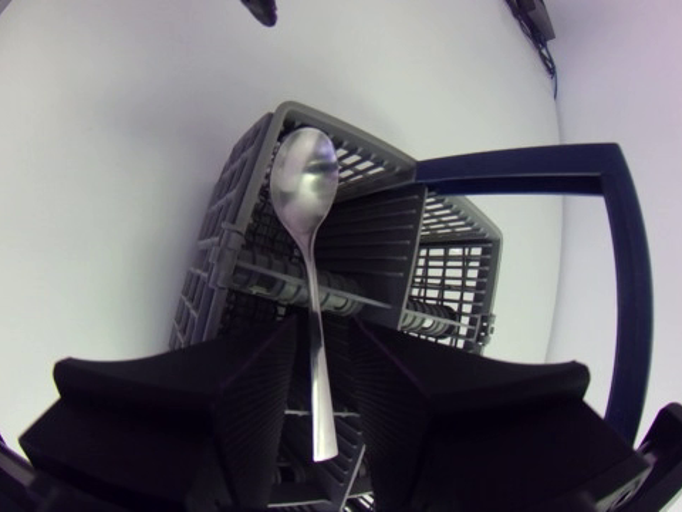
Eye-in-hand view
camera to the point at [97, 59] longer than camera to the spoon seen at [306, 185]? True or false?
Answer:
true
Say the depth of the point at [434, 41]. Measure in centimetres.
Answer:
The depth is 33.4 cm.
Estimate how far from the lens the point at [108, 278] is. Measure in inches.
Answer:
About 6.4 in from the camera.
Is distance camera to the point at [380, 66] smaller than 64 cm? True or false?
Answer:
true
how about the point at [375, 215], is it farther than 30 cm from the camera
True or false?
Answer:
false
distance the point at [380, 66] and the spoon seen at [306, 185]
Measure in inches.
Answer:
My estimate is 9.5 in.
